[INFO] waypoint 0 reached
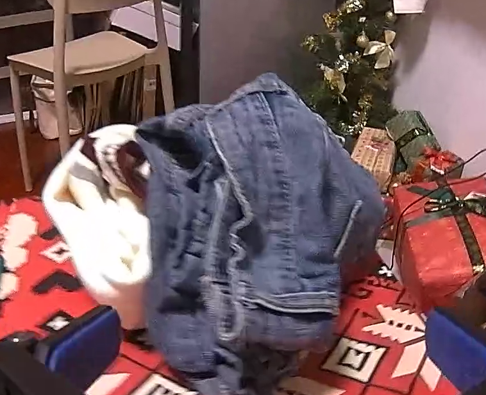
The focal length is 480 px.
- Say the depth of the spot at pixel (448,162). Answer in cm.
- about 115.3 centimetres
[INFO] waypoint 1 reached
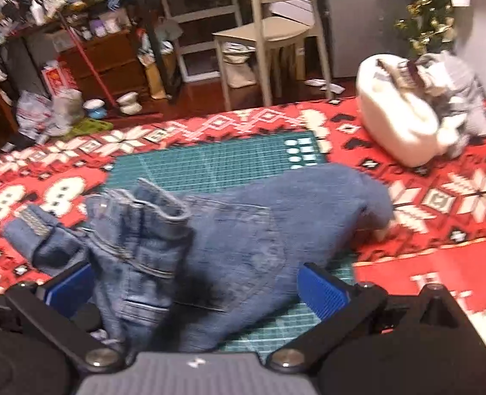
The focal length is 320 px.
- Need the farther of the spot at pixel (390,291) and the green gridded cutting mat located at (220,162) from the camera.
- the green gridded cutting mat located at (220,162)
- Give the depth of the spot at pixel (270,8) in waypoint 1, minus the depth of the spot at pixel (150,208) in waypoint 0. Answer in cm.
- 118.7 centimetres
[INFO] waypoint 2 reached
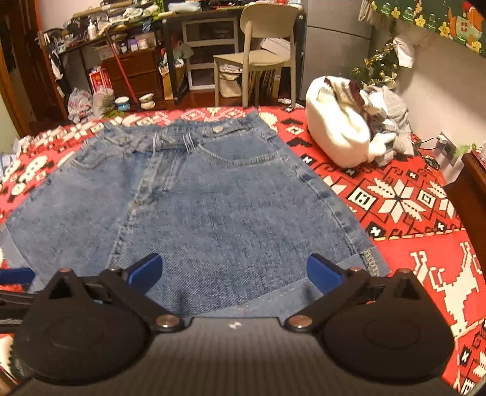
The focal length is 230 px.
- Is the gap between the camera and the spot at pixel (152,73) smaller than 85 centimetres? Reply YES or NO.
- NO
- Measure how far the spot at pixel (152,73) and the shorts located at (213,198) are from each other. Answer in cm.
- about 176.3 centimetres
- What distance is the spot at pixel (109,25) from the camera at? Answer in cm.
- about 119.6 centimetres
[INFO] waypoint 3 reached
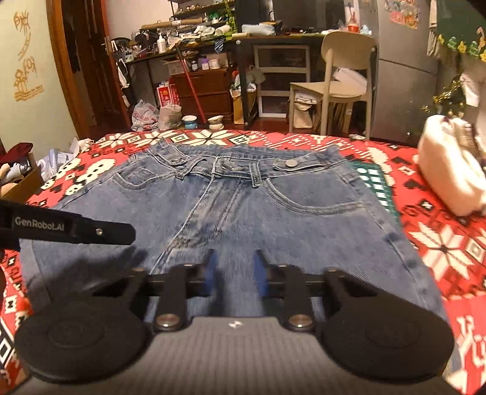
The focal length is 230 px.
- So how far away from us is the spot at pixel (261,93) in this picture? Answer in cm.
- about 179.6 centimetres
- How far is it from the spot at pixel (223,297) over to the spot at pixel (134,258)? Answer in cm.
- about 10.0 centimetres
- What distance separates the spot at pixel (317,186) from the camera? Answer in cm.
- about 26.0 centimetres
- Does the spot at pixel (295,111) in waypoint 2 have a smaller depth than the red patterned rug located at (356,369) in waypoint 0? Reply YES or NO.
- NO
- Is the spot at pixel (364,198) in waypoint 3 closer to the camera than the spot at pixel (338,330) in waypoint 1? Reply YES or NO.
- NO
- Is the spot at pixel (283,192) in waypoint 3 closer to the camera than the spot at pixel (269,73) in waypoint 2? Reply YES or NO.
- YES
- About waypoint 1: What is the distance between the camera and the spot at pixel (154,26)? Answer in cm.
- about 163.3 centimetres
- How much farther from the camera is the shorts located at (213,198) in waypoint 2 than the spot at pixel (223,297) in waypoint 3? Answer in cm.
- 9.4 centimetres
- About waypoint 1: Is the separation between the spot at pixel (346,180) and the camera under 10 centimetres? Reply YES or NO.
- NO
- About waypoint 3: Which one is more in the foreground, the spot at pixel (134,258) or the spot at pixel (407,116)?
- the spot at pixel (134,258)
